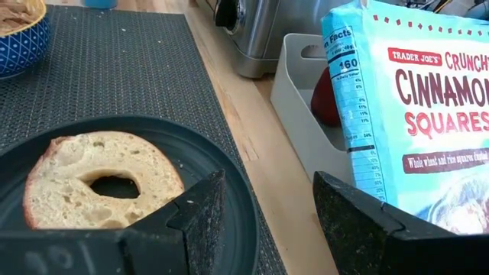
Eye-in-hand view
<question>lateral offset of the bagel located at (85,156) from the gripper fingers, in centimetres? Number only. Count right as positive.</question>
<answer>-13.2</answer>
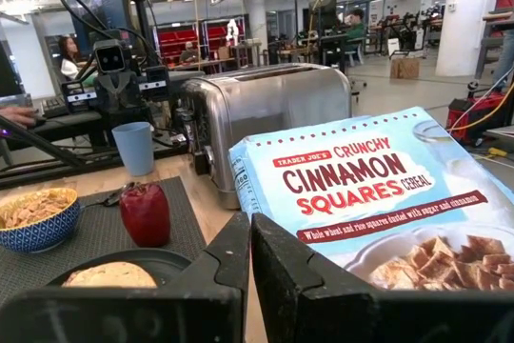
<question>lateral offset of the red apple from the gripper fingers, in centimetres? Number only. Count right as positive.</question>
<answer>-10.5</answer>
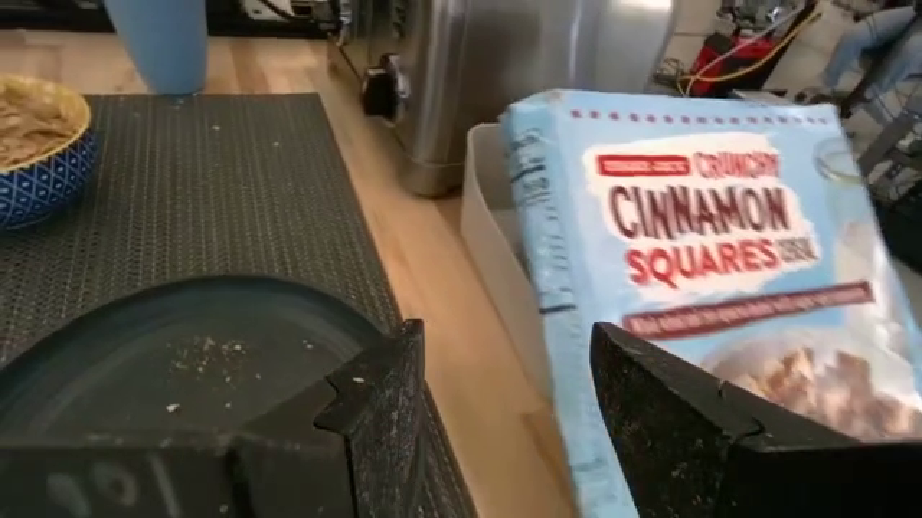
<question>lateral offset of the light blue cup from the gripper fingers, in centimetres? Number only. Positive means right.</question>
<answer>-27.2</answer>
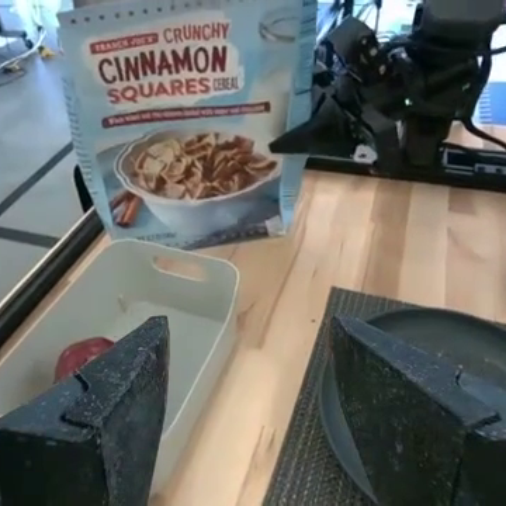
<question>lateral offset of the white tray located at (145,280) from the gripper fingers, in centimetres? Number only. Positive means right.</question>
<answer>-7.5</answer>
